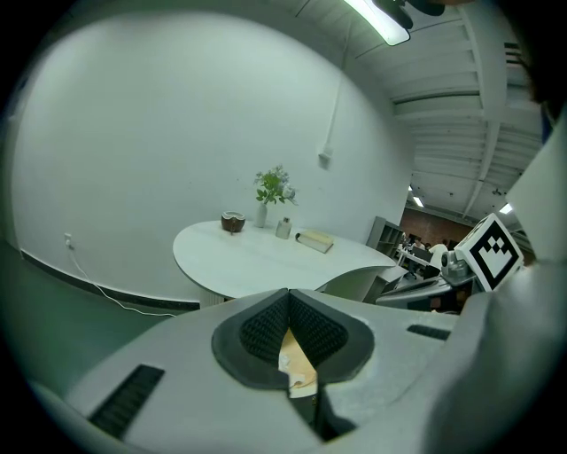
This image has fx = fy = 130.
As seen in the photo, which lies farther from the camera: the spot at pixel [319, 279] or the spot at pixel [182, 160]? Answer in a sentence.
The spot at pixel [182, 160] lies farther out.
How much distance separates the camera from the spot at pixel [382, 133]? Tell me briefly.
Depth: 113 cm.
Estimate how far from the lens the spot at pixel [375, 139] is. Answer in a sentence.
I'd estimate 110 cm.
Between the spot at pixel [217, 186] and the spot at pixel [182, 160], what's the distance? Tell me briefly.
Around 24 cm.
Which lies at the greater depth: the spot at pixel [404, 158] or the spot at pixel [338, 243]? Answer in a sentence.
My answer is the spot at pixel [404, 158].
